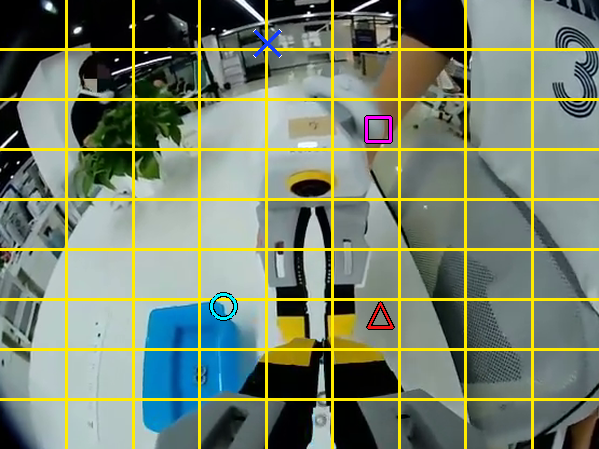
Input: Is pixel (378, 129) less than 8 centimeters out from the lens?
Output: no
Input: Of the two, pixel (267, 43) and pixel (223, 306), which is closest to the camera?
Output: pixel (223, 306)
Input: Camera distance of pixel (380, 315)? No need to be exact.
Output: 25 centimeters
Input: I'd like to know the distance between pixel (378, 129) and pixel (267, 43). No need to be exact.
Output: 696 centimeters
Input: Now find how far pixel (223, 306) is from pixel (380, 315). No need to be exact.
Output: 19 centimeters
